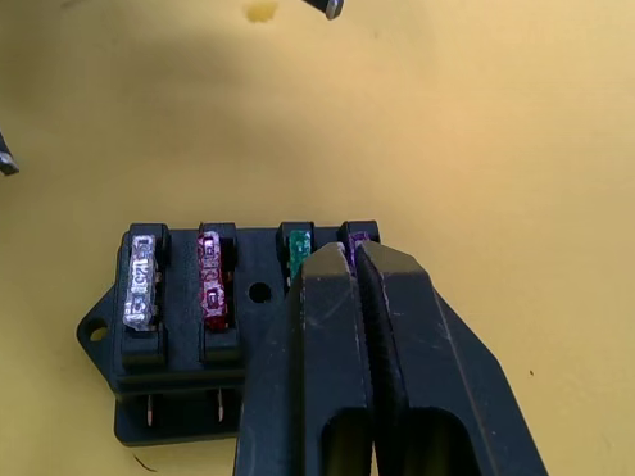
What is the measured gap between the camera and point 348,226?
0.419ft

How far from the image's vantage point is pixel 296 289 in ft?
0.258

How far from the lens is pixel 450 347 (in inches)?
2.65

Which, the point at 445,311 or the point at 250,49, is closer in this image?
the point at 445,311

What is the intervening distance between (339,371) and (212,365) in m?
0.055

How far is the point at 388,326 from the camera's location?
0.070m

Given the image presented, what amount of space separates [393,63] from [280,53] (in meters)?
0.040

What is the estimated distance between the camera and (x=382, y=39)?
0.181 m

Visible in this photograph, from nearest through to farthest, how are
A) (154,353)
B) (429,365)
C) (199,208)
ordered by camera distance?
(429,365), (154,353), (199,208)

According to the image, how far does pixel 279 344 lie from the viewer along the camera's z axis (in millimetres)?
70

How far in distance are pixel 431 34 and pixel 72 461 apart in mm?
176

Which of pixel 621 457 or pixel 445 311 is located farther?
pixel 621 457

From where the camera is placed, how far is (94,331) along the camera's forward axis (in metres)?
0.122

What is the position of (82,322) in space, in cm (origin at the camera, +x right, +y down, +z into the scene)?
(-5.6, 2.0, 11.9)

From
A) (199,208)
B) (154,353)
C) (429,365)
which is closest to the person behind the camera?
(429,365)

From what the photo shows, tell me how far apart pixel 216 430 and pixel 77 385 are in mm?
34

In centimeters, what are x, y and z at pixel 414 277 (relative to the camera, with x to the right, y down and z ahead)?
(1.5, 0.6, 7.8)

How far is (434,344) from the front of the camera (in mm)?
67

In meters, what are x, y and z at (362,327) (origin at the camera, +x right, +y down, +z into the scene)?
(0.006, 0.012, 0.069)

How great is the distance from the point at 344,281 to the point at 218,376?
1.89 inches

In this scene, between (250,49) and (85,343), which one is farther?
(250,49)

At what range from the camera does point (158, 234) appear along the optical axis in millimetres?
119
